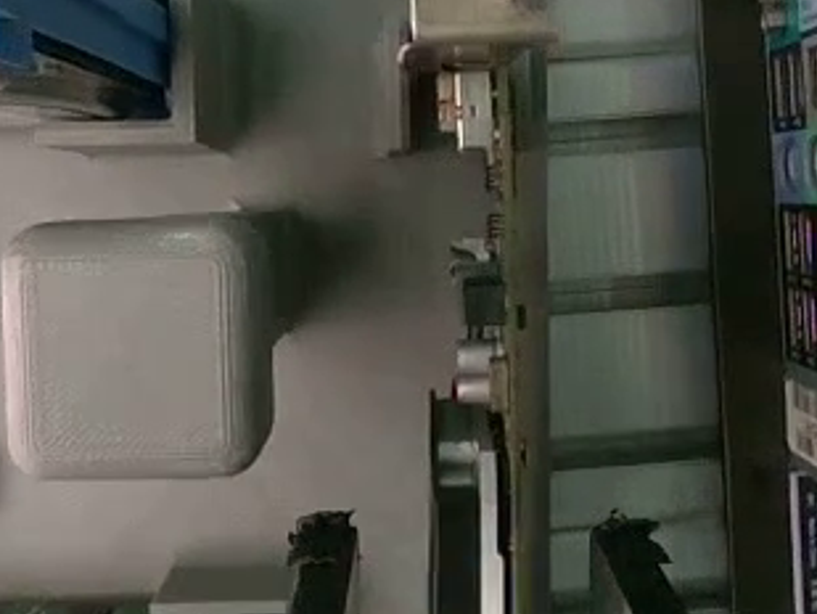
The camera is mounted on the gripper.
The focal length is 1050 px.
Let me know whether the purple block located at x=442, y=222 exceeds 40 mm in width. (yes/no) Can't see any purple block
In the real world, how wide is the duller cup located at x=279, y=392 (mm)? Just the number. No duller cup in view
Point to a grey square block. x=136, y=348
